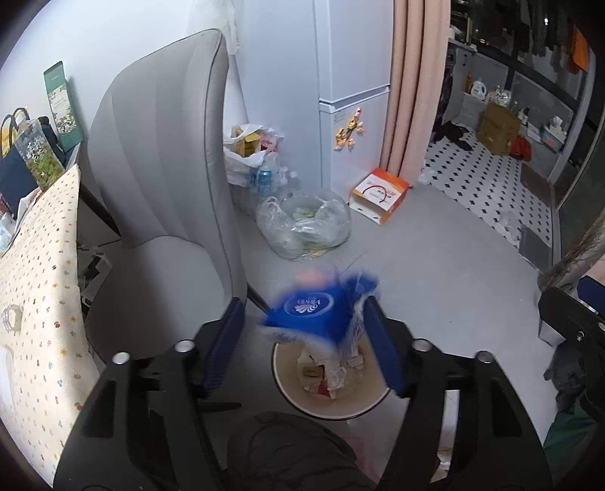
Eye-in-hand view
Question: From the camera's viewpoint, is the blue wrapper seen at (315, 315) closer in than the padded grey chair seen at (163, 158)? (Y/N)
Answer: Y

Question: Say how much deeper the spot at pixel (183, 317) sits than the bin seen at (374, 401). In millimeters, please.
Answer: I'd say 87 millimeters.

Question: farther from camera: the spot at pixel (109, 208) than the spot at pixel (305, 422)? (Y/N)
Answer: Y

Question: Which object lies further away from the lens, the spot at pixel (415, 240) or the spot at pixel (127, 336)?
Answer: Farther: the spot at pixel (415, 240)

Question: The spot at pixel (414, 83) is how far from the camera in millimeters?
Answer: It's about 752 millimeters away.

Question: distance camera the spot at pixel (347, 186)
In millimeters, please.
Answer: It's 1072 millimeters away.

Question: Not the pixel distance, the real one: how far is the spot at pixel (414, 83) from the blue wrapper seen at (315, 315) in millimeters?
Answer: About 1084 millimeters, straight-line.

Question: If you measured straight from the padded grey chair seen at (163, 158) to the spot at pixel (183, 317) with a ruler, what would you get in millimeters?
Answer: About 333 millimeters.

